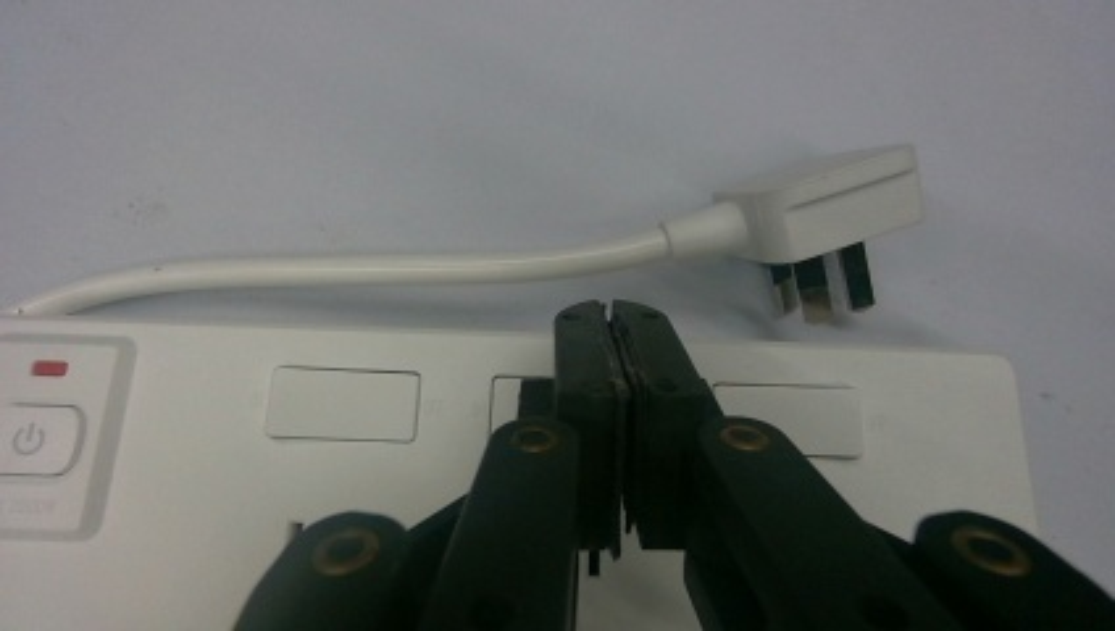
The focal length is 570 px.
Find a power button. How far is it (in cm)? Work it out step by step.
Position in the image: (40, 427)
Edges: (40, 406), (40, 474)
Span in the image = 474 - 406 = 68 px
Real span ~ 1.3 cm
Depth = focal length * real span / span in the image = 570 * 1.3 / 68 = 10.9 cm
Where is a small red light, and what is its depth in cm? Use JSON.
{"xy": [43, 369], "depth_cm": 11.3}
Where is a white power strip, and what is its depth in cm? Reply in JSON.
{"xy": [195, 437], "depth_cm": 11.2}
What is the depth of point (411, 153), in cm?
15.3
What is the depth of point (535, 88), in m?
0.16
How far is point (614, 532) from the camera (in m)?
0.08
